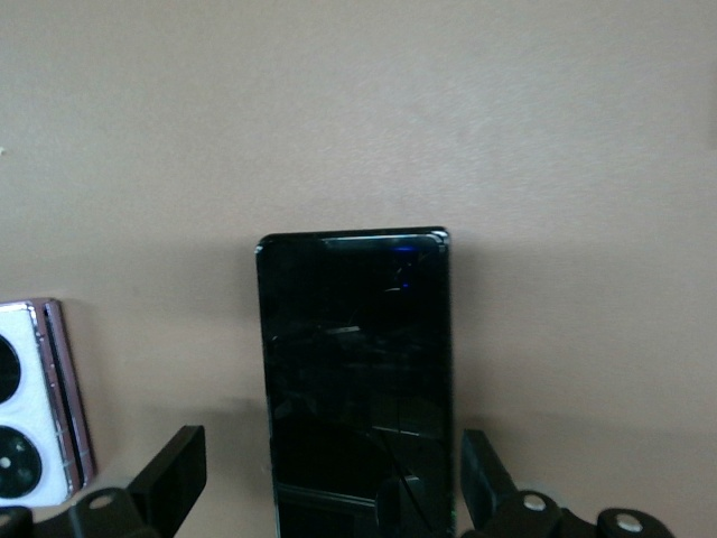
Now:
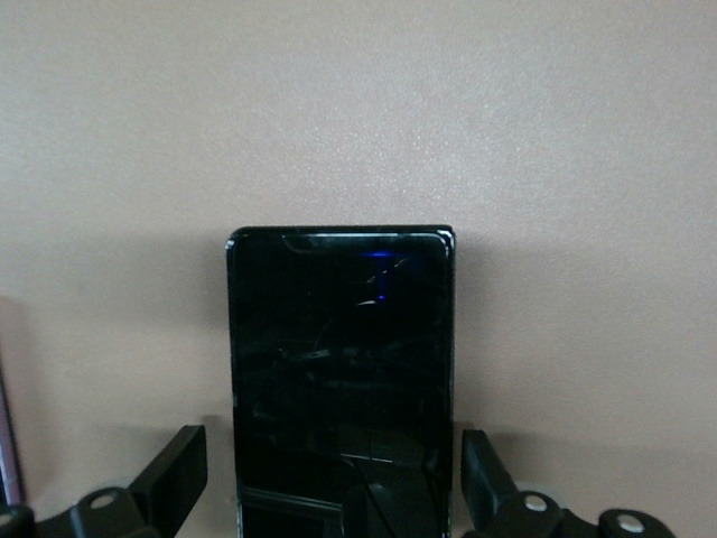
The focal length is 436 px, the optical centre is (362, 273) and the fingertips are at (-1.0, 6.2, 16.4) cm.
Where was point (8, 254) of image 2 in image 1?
[76, 264]
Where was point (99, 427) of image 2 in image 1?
[153, 408]
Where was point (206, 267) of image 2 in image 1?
[239, 269]
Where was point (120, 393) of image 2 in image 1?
[170, 379]
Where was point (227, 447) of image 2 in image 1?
[261, 424]
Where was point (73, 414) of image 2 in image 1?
[132, 397]
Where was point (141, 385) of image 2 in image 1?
[188, 371]
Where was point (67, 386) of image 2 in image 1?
[127, 373]
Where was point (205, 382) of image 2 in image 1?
[241, 368]
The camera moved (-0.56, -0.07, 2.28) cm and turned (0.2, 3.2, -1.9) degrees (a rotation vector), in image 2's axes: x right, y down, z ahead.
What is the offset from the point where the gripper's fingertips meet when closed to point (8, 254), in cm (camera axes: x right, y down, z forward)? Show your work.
In image 1: (76, 264)
Lens distortion: small
Corrected for the turn = (76, 264) rotated by (-0.2, -3.2, 1.9) degrees = (40, 255)
Parallax in x = 40 - 8 = 32 px
Pixels from centre = 40 - 362 = -322 px
Depth = (focal length × move right - pixels from centre × move ahead) / parallax = (436 × (-0.56) - (-322) × 2.28) / 32 = (-244.16 - (-734.16)) / 32 = 490 / 32 = 15.3 cm
Right of the camera ≈ -12.6 cm
Down from the camera ≈ -0.7 cm
Offset = (right, down, depth) - fingertips = (-12.6, -0.7, 15.3) - (-1.0, 6.2, 16.4) = (-11.6, -6.9, -1.1) cm
Between the fingers? no
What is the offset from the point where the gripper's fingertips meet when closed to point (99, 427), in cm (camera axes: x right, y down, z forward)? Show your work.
In image 1: (153, 408)
Lens distortion: small
Corrected for the turn = (153, 408) rotated by (-0.2, -3.2, 1.9) degrees = (117, 406)
Parallax in y = 406 - 427 = -21 px
Pixels from centre = 406 - 273 = 133 px
Depth = (focal length × move down - pixels from centre × move ahead) / parallax = (436 × (-0.07) - 133 × 2.28) / (-21) = (-30.52 - 303.24) / (-21) = -333.76 / (-21) = 15.9 cm
Right of the camera = (x - centre x) × depth / focal length = (99 - 362) × 15.9 / 436 = -9.6 cm
Down from the camera = (y - centre y) × depth / focal length = (427 - 273) × 15.9 / 436 = 5.6 cm
Offset = (right, down, depth) - fingertips = (-9.6, 5.6, 15.9) - (-1.0, 6.2, 16.4) = (-8.6, -0.6, -0.5) cm
Between the fingers? no
